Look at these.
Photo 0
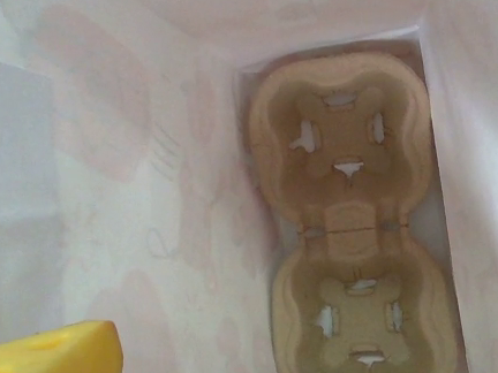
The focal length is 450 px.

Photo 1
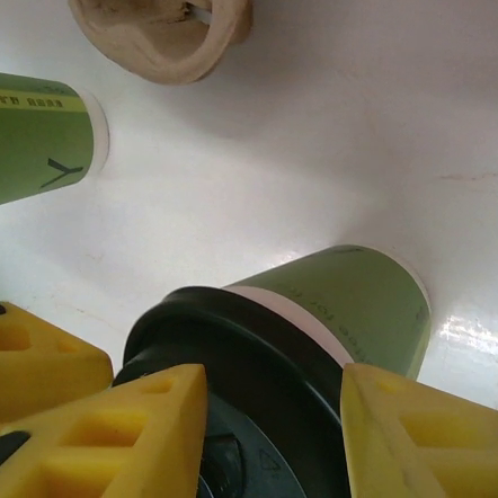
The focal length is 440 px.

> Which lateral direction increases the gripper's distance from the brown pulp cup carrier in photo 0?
Left
